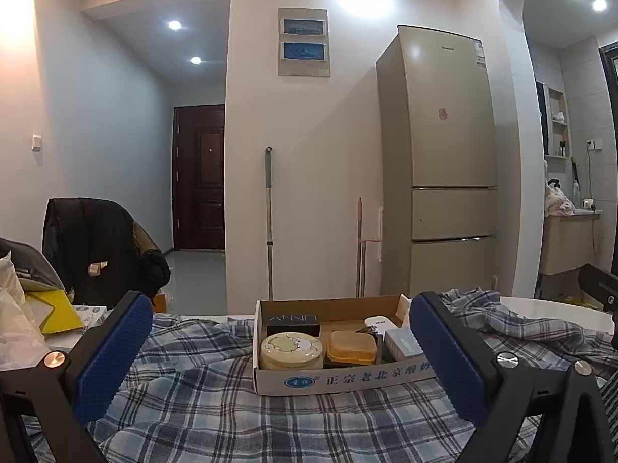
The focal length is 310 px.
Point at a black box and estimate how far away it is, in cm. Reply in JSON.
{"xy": [293, 322], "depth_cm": 38.0}
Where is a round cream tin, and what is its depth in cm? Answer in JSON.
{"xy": [292, 351], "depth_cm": 30.8}
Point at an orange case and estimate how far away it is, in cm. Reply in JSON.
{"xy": [351, 347], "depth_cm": 33.4}
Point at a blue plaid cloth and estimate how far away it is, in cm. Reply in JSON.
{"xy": [231, 418], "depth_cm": 25.2}
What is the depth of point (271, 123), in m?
1.806
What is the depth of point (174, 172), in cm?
444.2
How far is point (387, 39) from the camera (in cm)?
179.1
